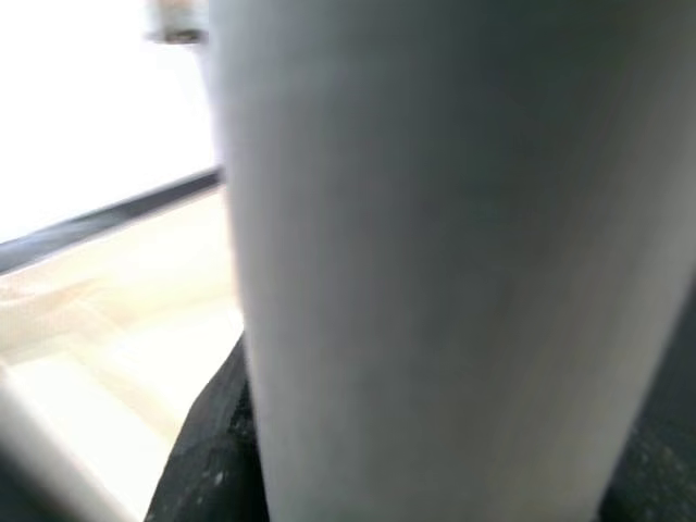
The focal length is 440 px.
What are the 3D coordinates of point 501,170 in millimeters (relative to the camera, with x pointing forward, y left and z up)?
(42, -15, 8)

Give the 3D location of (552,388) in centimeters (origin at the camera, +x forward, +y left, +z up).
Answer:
(5.4, -2.5, -1.6)

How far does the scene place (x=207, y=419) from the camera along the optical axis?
0.064 meters

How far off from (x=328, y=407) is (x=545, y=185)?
0.038m

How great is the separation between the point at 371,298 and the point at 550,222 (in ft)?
0.067

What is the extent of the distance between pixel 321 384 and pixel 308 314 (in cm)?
1.0

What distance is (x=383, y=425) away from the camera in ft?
0.188

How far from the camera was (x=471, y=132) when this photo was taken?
4.1cm

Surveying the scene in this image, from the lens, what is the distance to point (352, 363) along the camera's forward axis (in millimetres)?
54

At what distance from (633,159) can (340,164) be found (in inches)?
1.14

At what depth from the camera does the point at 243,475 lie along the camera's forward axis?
61 millimetres

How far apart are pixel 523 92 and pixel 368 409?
0.134ft

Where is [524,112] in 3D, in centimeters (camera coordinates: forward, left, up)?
(4.0, -1.6, 1.3)

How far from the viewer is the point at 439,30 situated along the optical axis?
0.038 meters

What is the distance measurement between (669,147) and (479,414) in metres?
0.036

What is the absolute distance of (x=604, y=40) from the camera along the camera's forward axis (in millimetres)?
38

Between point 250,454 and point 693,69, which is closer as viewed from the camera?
point 693,69

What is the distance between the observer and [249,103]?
0.049 metres

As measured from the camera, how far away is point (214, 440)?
62 mm

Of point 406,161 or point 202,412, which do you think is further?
point 202,412
